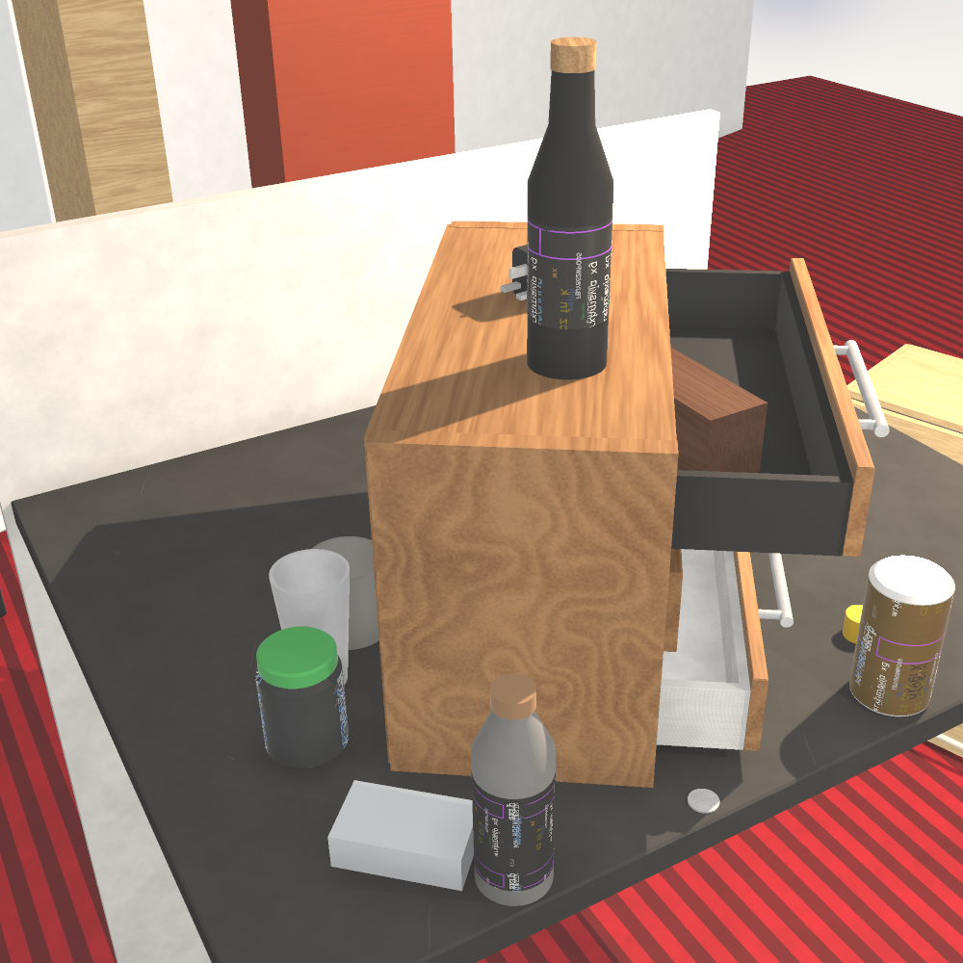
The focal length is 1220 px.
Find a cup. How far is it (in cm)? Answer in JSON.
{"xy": [317, 605], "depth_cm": 98.6}
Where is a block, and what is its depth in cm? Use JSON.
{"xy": [403, 835], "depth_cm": 86.8}
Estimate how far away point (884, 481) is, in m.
1.334
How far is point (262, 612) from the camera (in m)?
1.148
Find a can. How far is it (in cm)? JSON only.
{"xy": [900, 635], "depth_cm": 96.4}
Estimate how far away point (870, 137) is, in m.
5.640
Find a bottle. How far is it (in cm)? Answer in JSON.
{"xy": [569, 225], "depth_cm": 83.2}
